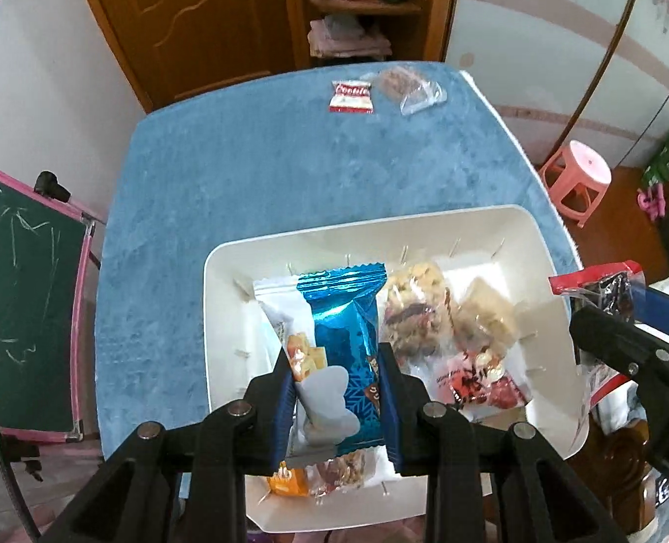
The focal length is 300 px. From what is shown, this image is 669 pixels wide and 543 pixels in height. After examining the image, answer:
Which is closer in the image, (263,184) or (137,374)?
(137,374)

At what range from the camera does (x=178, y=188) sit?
392 mm

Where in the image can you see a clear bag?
(410, 88)

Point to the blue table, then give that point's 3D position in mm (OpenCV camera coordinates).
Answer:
[284,163], at (-68, -150, 397)

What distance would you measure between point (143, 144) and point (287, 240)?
41.4cm

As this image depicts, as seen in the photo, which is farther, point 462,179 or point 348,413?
point 462,179

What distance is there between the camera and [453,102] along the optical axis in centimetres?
44.7

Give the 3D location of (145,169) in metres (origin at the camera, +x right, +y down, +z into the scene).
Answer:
(-0.315, -0.173, 0.416)

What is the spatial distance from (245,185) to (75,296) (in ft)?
1.597

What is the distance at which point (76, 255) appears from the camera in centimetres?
50.1

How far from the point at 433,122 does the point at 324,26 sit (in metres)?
0.945

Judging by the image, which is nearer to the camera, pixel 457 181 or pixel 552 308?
pixel 552 308

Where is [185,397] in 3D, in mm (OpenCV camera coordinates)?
(-164, 138, 284)

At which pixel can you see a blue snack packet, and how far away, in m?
[343,336], 0.104 m

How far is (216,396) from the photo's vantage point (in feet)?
0.699

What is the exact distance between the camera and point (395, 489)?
8.91 inches

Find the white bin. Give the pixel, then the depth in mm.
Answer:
(506,224), 273 mm

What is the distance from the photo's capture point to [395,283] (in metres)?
0.295

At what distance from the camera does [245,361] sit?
0.293 metres

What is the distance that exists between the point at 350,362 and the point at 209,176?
388mm

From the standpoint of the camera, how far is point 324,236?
265 millimetres
